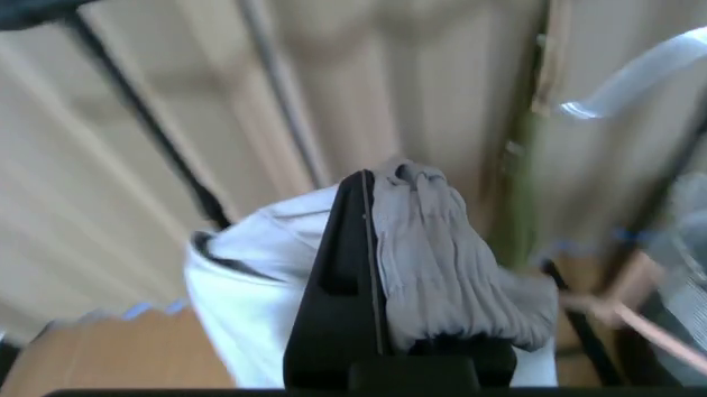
**From where the camera stands, is the surface at <67, 317> or the surface at <144, 261> closer?**
The surface at <144, 261>.

**What's the camera depth reading for the surface at <138, 335>?**
57.2 inches.

**How far would I have to move to get from the surface at <603, 282> to the surface at <339, 260> in a straight line?**
53.6 inches.

**From the camera, how far is the surface at <603, 282>?**
45.9 inches.

**Let me know the depth of the surface at <72, 369>.**
56.0 inches.

**I need the depth offset of the surface at <319, 159> relative to the surface at <339, 260>, please.**
29.7 inches.

